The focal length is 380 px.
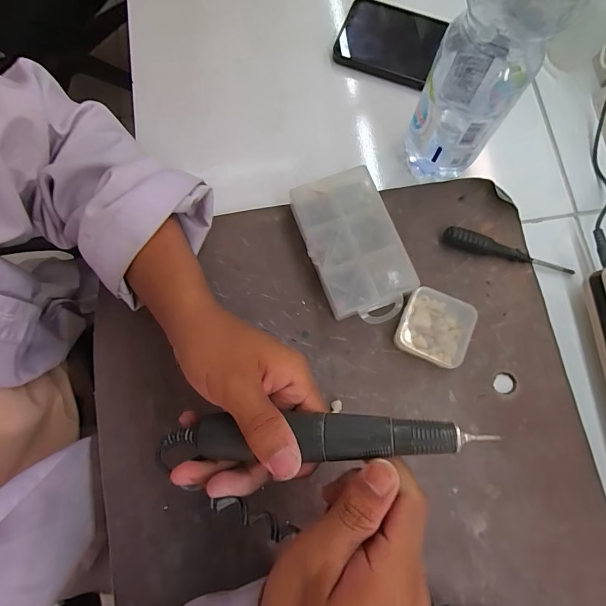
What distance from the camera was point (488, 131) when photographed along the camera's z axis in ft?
0.95

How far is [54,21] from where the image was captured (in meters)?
1.14

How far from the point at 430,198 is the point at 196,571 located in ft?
1.20

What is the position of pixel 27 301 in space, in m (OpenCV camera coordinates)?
(-0.223, -0.001, 0.310)

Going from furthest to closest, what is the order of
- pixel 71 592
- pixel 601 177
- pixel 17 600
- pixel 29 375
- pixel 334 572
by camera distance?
1. pixel 71 592
2. pixel 601 177
3. pixel 29 375
4. pixel 17 600
5. pixel 334 572

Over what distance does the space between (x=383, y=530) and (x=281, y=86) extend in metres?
0.40

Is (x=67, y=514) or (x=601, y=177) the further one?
(x=601, y=177)

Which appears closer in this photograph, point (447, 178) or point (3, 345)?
point (3, 345)

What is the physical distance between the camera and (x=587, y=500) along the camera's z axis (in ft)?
0.98

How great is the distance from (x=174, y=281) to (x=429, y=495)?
250 mm

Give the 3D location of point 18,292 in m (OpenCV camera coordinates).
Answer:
(-0.220, -0.008, 0.297)

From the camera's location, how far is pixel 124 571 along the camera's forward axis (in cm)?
30.4

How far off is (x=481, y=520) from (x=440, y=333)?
14.6 cm

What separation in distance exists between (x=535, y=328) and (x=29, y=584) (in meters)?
0.44

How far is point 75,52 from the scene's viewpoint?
1.20 metres

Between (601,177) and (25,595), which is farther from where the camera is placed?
(601,177)

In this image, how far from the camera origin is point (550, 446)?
0.31 meters

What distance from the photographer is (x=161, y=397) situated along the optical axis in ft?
1.03

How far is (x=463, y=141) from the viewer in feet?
0.98

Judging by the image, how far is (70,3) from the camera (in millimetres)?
1116

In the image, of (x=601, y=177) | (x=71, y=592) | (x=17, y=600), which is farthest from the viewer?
(x=71, y=592)

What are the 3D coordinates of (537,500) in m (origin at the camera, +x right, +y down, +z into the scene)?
(0.182, 0.153, 0.299)

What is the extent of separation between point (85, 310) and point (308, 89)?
385 mm
